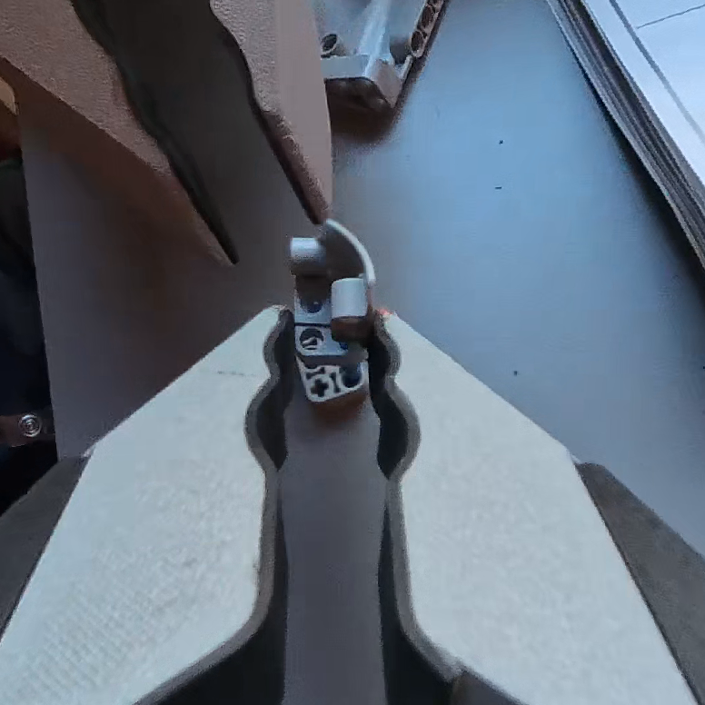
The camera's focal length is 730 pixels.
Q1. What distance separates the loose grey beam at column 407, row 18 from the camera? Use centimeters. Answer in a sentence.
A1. Measured from the camera, the loose grey beam at column 407, row 18 is 20.8 cm away.

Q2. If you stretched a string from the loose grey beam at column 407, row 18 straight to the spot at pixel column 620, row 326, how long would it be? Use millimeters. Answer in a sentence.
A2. The Euclidean distance from the loose grey beam at column 407, row 18 to the spot at pixel column 620, row 326 measures 104 mm.

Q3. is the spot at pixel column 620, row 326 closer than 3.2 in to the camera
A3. Nope

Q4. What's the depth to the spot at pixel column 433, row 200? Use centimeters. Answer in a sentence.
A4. The spot at pixel column 433, row 200 is at a depth of 19.8 cm.

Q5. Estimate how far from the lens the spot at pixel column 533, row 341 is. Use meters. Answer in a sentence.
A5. In this image, the depth of the spot at pixel column 533, row 341 is roughly 0.179 m.

